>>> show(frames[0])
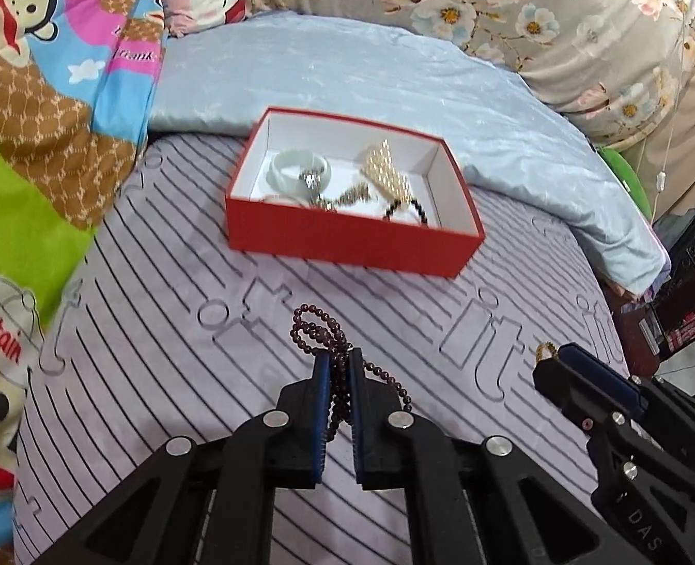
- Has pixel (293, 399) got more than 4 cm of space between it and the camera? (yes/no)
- Yes
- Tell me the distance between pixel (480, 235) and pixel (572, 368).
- 18.2 cm
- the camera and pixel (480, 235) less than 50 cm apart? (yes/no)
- Yes
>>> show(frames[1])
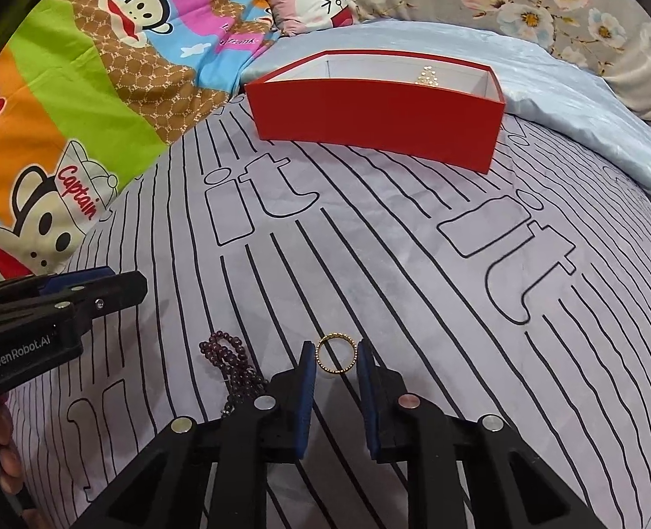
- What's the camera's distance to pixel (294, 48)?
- 46.3 cm
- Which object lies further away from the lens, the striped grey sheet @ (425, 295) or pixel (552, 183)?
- Pixel (552, 183)
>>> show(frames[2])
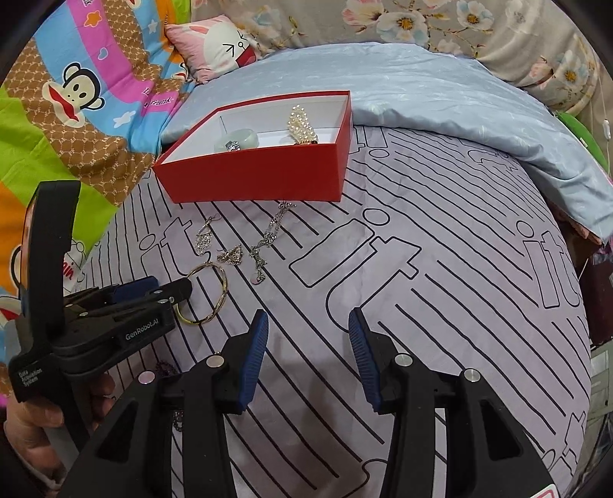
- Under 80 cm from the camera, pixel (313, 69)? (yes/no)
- Yes
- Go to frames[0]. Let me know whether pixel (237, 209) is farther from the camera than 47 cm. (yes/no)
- No
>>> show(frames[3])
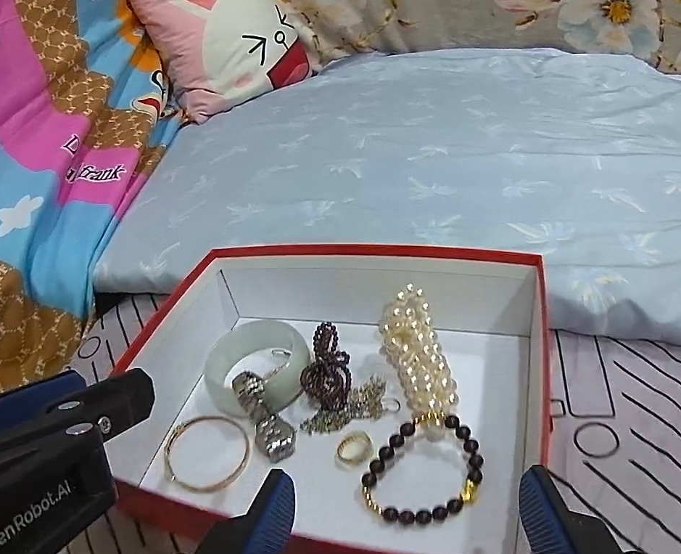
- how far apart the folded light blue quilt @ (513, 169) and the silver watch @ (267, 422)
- 32.7 cm
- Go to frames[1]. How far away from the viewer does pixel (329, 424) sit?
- 10.7 cm
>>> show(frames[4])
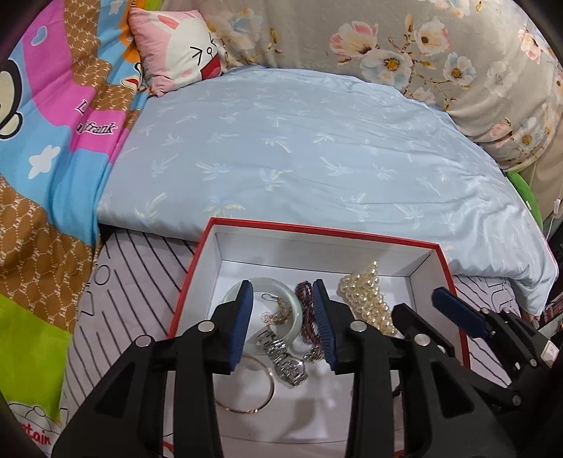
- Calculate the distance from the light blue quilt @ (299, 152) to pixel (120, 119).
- 33.8 cm
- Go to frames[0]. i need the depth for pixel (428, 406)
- 23.8 cm
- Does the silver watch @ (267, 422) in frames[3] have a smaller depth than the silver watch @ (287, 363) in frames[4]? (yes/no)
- No
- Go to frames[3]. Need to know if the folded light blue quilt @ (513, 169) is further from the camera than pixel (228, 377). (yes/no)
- Yes
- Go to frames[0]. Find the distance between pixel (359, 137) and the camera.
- 37.3 cm
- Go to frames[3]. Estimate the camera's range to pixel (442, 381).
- 23.3 cm
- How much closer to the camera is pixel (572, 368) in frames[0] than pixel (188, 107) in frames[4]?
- 29.3 cm
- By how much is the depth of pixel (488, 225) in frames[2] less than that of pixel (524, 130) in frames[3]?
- 32.3 cm
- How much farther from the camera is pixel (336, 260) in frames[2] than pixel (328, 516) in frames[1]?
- 11.5 cm
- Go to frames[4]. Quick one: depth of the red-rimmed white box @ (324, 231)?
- 18.3 cm
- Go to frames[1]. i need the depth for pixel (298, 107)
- 21.7 cm
